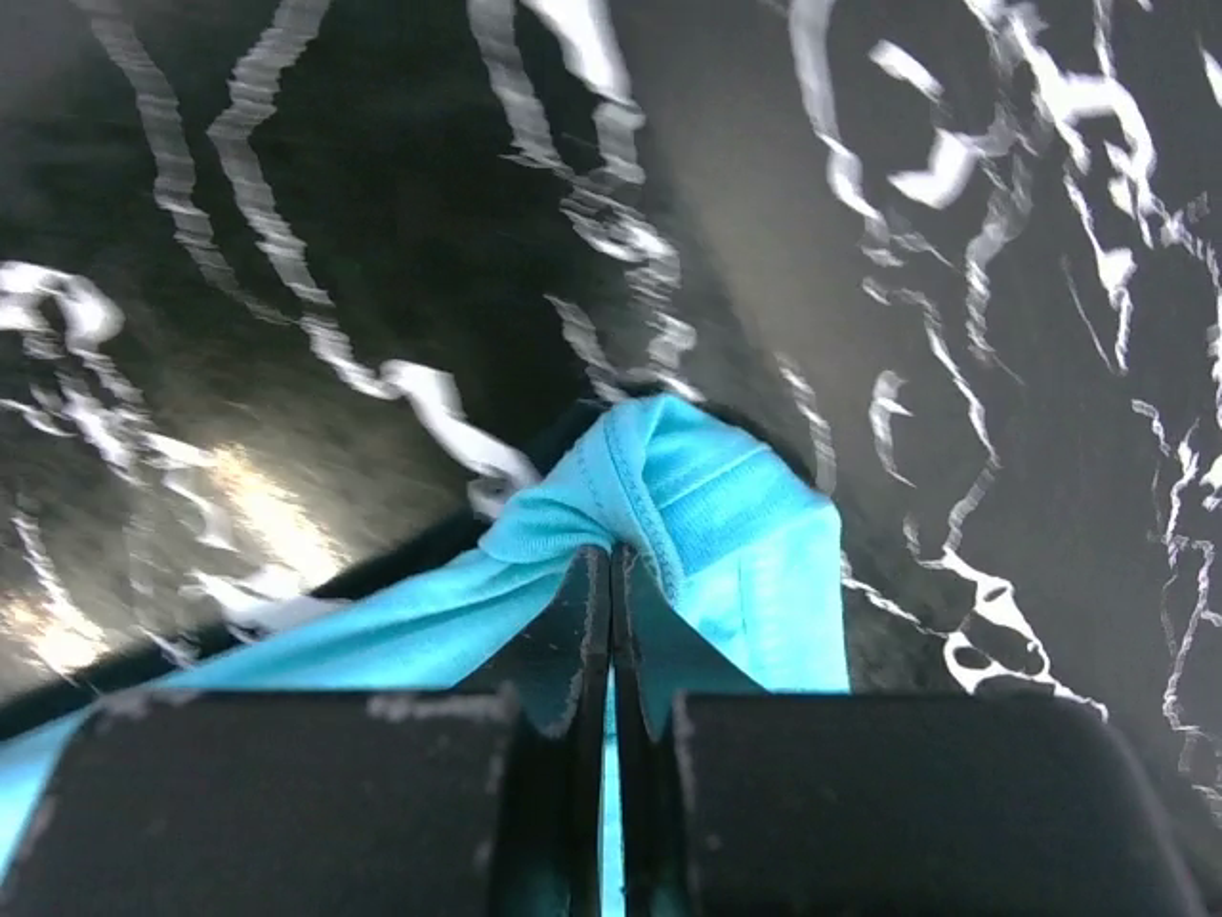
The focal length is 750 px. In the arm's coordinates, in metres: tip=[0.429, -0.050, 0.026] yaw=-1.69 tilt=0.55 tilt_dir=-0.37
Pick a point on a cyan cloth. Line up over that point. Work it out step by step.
Cyan cloth: at (739, 543)
Spot straight below the gripper: (599, 532)
Error right in the image ~ 0.029 m
Error up in the image ~ -0.002 m
Image right, in the arm's axes = (cos(yaw), sin(yaw)) = (cos(-1.69), sin(-1.69)) = (-0.119, -0.993)
Image up, in the arm's axes = (-sin(yaw), cos(yaw)) = (0.993, -0.119)
Move = error right * image right + error up * image up = 0.029 * (-0.119, -0.993) + (-0.002) * (0.993, -0.119) = (-0.005, -0.029) m
Goal = tip + move = (0.429, -0.050) + (-0.005, -0.029) = (0.424, -0.079) m
Distance to move = sqrt((-0.005)**2 + (-0.029)**2) = 0.029 m
Lined up before the move (within 0.02 m)? 0.029 >= 0.02, so no
